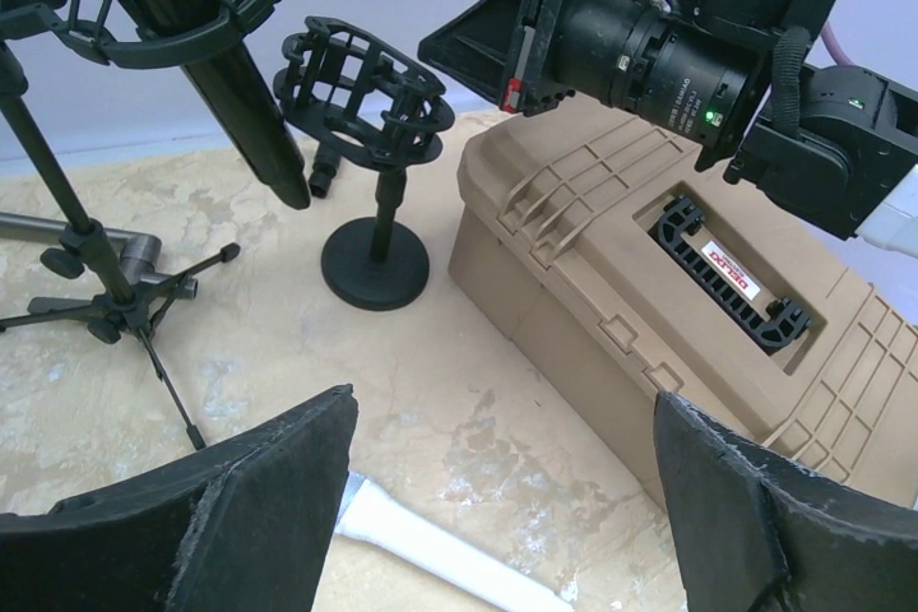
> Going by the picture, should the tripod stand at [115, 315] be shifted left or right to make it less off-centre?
Right
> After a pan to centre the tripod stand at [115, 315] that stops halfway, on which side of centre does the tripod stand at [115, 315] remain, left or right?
Left
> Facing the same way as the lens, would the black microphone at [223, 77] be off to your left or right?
Left
